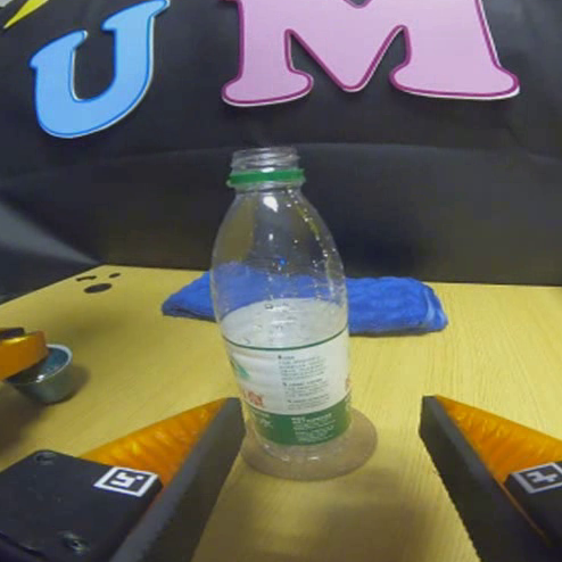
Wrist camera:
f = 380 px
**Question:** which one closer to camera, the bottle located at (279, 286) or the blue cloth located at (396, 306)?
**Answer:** The bottle

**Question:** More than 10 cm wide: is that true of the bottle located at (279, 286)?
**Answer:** No

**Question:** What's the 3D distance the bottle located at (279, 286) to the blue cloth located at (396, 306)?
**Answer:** 29.1 cm

